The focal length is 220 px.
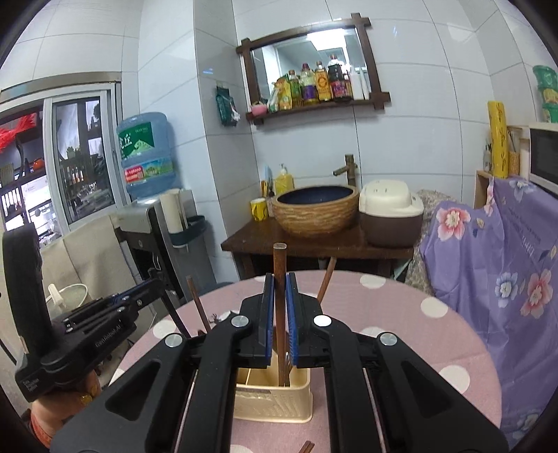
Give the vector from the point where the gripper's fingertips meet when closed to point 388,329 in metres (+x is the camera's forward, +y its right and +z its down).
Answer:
(0.233, 0.222, 0.178)

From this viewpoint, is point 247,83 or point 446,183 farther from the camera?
point 247,83

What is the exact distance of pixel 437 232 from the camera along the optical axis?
1.911 ft

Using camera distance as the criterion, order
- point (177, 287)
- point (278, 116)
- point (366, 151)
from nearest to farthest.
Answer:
point (177, 287) < point (366, 151) < point (278, 116)

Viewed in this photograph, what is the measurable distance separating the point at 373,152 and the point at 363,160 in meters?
0.071

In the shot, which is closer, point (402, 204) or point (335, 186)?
point (402, 204)

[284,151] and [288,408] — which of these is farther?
[284,151]

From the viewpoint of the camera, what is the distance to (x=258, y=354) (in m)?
0.066

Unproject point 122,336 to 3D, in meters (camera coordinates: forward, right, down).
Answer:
(0.097, -0.102, 0.073)

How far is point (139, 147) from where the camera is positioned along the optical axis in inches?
28.66

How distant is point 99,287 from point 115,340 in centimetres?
105.9

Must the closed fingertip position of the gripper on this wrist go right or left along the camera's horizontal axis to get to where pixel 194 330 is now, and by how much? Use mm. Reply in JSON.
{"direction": "left", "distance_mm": 207}

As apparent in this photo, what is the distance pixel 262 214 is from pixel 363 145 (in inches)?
25.55

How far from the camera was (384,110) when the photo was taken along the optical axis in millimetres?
868

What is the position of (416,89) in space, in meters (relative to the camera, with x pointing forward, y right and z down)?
(0.748, 0.685, -0.676)

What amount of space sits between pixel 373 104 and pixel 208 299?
1076 mm

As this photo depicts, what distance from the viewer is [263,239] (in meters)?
0.909

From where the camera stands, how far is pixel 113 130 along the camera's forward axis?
0.818m

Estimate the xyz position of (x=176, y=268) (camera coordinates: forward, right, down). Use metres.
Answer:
(0.887, -0.473, 0.200)

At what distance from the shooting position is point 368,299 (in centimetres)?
46.2

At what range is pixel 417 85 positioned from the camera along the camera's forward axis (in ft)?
2.415

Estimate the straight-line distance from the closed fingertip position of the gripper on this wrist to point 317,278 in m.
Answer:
0.483

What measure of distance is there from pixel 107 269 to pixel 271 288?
113.2cm

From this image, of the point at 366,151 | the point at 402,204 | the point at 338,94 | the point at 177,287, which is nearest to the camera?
the point at 402,204

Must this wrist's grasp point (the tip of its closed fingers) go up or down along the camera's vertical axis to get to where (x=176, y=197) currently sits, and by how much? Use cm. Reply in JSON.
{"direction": "up", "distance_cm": 14.4}

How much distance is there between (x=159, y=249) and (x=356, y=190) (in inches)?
34.61

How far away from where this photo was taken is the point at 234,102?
1.002 m
